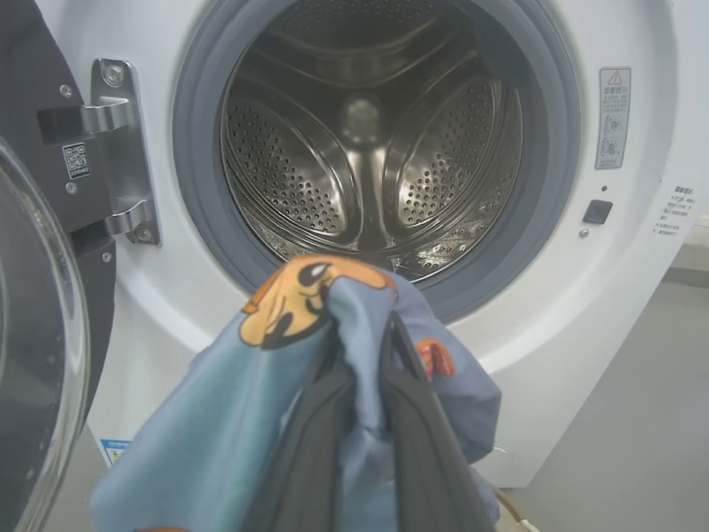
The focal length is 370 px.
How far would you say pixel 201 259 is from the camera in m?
0.331

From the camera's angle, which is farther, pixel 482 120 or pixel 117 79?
pixel 482 120

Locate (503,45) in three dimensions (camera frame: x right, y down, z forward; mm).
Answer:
(109, -164, 266)

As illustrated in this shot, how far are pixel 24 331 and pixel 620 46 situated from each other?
1.371ft

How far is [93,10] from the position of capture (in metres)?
0.226

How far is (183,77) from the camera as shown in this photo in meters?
0.252

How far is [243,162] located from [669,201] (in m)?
0.525

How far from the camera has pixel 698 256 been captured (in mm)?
1255

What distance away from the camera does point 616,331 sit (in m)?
0.387

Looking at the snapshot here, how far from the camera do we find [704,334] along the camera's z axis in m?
1.007

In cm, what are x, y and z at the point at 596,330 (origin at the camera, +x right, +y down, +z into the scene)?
(25.5, 6.9, 38.4)

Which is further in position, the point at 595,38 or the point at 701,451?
the point at 701,451

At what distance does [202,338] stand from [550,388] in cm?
38.4

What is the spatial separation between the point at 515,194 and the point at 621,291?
14.6cm

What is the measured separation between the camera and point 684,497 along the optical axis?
57.3 centimetres

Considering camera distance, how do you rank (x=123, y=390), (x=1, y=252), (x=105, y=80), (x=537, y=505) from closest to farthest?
(x=1, y=252)
(x=105, y=80)
(x=123, y=390)
(x=537, y=505)

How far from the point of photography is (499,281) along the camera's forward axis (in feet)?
1.198

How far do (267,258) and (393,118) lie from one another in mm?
340

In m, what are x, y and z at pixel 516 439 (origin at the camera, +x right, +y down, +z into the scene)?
(0.207, 0.223, 0.475)

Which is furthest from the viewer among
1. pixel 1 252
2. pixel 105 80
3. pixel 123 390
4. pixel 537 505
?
pixel 537 505

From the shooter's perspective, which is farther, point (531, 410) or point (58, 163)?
point (531, 410)

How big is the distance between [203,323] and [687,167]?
0.452 meters

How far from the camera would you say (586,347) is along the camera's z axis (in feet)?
1.302
